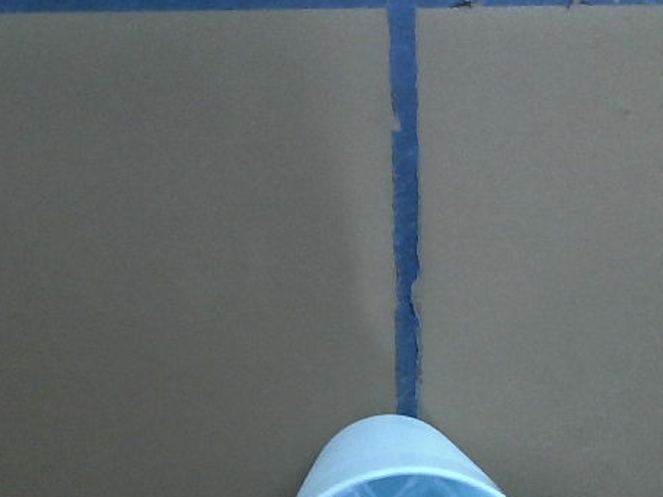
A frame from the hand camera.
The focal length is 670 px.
Question: Please report the distance between the lens and the spot at pixel 615,282.
Answer: 23.8 cm.

Question: Please report the distance between the lens and the spot at pixel 484,42.
Answer: 23.6 cm.

Question: Please report the distance between the lens and the spot at pixel 88,404.
Answer: 24.3 cm.

Question: Please report the distance between the lens and the spot at pixel 0,391.
Answer: 24.3 cm.

Question: Please report the distance between the lens and the spot at pixel 418,360.
Answer: 24.1 cm.

